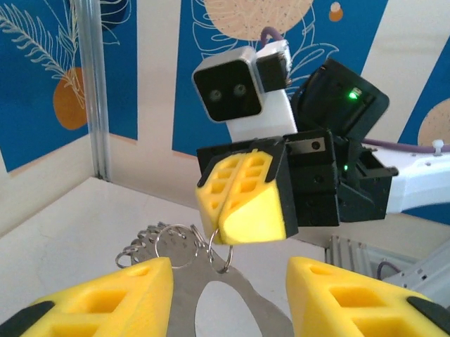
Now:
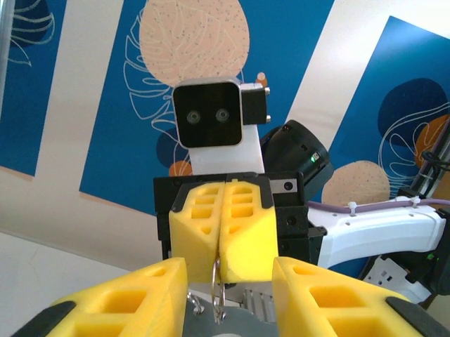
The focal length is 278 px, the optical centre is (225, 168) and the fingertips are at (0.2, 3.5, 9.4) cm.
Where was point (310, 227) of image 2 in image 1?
[378, 169]
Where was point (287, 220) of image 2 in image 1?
[314, 178]
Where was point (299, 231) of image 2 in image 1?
[328, 188]
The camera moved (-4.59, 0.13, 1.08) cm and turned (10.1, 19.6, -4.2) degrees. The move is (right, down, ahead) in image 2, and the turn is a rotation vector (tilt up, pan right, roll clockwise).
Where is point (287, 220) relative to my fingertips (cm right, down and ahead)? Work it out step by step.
Same point in image 1: (314, 178)
Lens distortion: small
With the camera's turn undone = (314, 178) rotated by (-10.1, -19.6, 4.2) degrees = (214, 230)
Parallax in x = 214 - 287 = -73 px
Pixels from centre = 214 - 225 = -11 px
Depth = (focal length * move right - pixels from centre * move ahead) / parallax = (278 * (-4.59) - (-11) * 1.08) / (-73) = (-1276.02 - (-11.88)) / (-73) = -1264.14 / (-73) = 17.3 cm
Right of the camera = (x - centre x) * depth / focal length = (287 - 225) * 17.3 / 278 = 3.9 cm
Down from the camera = (y - centre y) * depth / focal length = (220 - 168) * 17.3 / 278 = 3.2 cm
Offset = (right, down, depth) - fingertips = (3.9, 3.2, 17.3) - (0.2, 3.5, 9.4) = (3.7, -0.3, 7.9) cm
Between the fingers? no
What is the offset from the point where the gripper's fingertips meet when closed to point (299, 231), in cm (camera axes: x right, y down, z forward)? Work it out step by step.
Same point in image 1: (328, 188)
Lens distortion: small
With the camera's turn undone = (328, 188) rotated by (-10.1, -19.6, 4.2) degrees = (226, 240)
Parallax in x = 226 - 299 = -73 px
Pixels from centre = 226 - 225 = 1 px
Depth = (focal length * move right - pixels from centre * move ahead) / parallax = (278 * (-4.59) - 1 * 1.08) / (-73) = (-1276.02 - 1.08) / (-73) = -1277.1 / (-73) = 17.5 cm
Right of the camera = (x - centre x) * depth / focal length = (299 - 225) * 17.5 / 278 = 4.7 cm
Down from the camera = (y - centre y) * depth / focal length = (231 - 168) * 17.5 / 278 = 4.0 cm
Offset = (right, down, depth) - fingertips = (4.7, 4.0, 17.5) - (0.2, 3.5, 9.4) = (4.5, 0.5, 8.1) cm
Between the fingers? no
